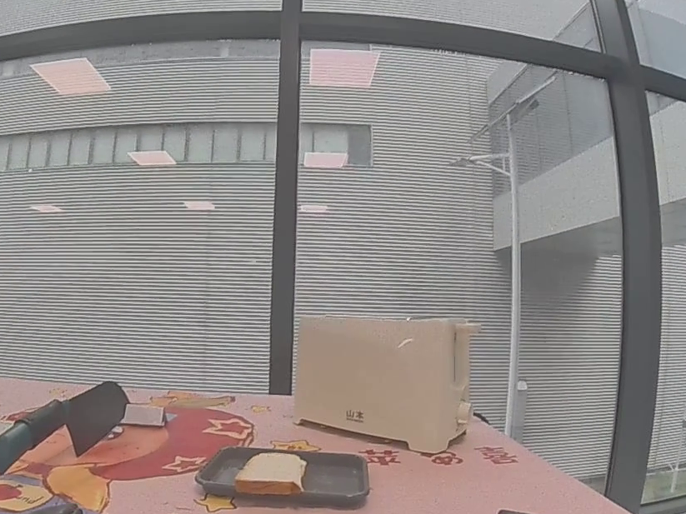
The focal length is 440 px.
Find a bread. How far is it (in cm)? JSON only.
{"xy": [269, 474], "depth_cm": 37.0}
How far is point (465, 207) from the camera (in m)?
1.570
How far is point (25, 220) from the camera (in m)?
1.620
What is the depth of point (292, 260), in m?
1.455
